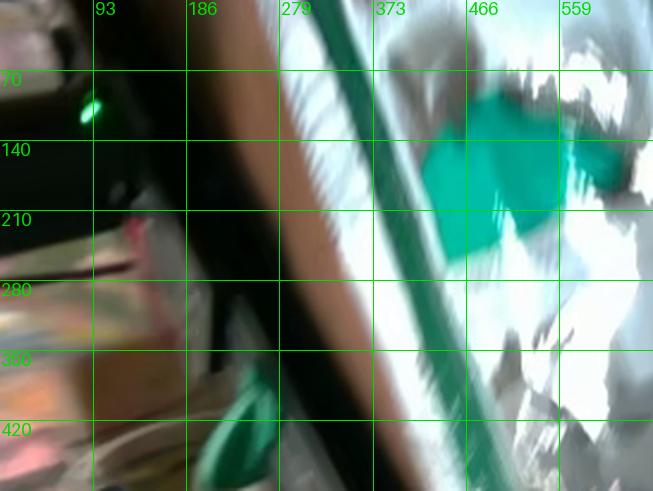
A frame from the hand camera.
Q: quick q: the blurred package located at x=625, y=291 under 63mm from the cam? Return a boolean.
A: false
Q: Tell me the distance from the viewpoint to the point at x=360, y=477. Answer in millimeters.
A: 245mm
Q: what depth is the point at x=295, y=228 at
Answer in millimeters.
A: 268mm
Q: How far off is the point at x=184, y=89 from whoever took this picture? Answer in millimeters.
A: 335mm
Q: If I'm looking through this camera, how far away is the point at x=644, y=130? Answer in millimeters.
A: 97mm
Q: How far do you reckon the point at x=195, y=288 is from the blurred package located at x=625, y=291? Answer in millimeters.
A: 210mm
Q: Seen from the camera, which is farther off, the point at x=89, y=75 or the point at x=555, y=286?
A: the point at x=89, y=75
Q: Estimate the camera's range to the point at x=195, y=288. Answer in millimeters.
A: 294mm
